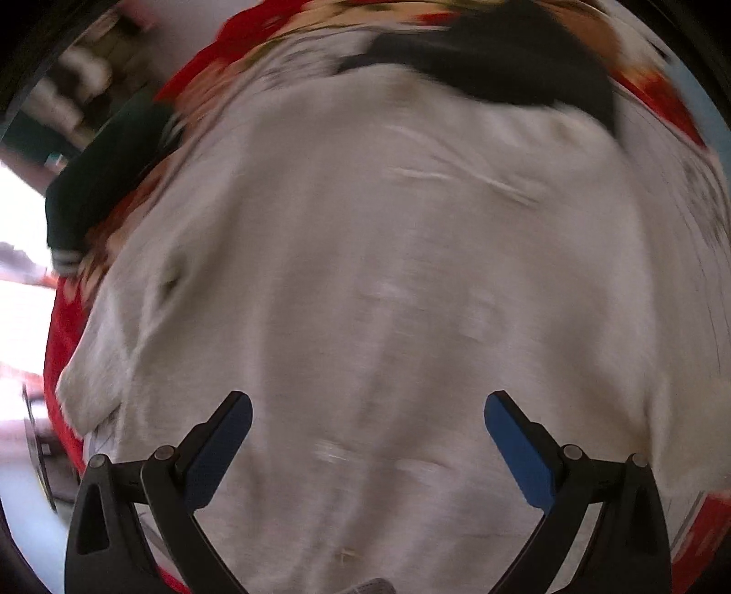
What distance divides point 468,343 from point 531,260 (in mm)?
76

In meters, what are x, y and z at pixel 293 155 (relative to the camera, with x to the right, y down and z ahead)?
(-0.067, -0.143, 0.221)

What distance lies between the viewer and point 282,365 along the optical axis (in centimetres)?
18.4

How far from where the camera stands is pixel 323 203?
0.206 metres

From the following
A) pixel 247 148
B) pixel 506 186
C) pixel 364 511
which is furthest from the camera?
pixel 247 148

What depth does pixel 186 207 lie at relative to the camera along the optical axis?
9.43 inches

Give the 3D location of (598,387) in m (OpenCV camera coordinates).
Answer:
(0.164, 0.054, 0.140)

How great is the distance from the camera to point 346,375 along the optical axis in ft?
0.577

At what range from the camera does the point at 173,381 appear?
193 mm

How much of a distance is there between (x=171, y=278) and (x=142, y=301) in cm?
6.8

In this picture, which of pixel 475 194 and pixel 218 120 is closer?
pixel 475 194

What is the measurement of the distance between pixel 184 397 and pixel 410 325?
191mm

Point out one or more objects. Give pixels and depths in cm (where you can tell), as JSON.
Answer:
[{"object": "white sweater", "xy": [389, 283], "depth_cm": 18.4}, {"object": "red blanket", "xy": [64, 329]}]

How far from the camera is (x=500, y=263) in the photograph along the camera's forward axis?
0.567 feet

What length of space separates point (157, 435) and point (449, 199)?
0.321 m

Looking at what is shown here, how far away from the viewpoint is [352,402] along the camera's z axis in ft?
0.562

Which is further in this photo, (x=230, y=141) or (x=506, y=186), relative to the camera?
(x=230, y=141)

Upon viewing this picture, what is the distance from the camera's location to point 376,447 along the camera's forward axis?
0.533ft
